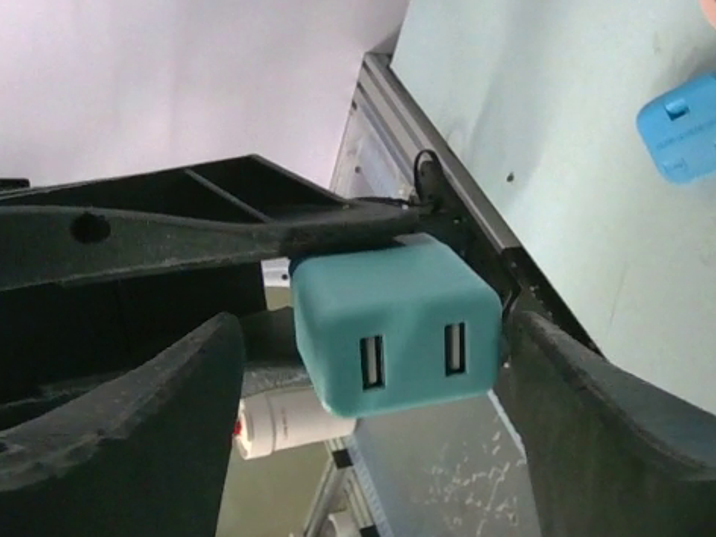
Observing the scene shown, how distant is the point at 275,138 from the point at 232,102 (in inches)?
3.38

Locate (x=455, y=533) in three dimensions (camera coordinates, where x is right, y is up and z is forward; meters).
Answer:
(0.107, -0.288, 0.719)

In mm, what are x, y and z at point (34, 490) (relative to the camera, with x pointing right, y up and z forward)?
(-30, -21, 62)

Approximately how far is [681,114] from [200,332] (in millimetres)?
360

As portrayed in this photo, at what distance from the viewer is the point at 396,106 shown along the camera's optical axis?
767 mm

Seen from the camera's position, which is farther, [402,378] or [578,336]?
[578,336]

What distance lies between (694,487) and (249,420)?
0.858m

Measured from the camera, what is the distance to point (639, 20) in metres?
0.437

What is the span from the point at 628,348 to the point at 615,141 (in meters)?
0.152

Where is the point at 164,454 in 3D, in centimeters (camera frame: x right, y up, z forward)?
(-2.8, -2.7, 9.8)

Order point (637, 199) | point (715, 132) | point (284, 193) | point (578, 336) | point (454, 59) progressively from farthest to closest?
point (454, 59)
point (578, 336)
point (637, 199)
point (715, 132)
point (284, 193)

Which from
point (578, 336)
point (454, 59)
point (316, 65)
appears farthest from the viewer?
point (316, 65)

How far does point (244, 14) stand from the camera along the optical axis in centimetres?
74.0

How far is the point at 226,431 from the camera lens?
5.21 inches

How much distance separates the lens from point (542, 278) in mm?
561

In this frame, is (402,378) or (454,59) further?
(454,59)

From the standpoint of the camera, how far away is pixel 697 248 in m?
0.415

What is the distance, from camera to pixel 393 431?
84.4cm

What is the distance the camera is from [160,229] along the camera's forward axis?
16.6 centimetres

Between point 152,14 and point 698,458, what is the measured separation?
29.56 inches

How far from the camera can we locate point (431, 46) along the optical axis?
2.261 feet

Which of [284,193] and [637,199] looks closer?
[284,193]

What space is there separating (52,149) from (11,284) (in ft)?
2.283
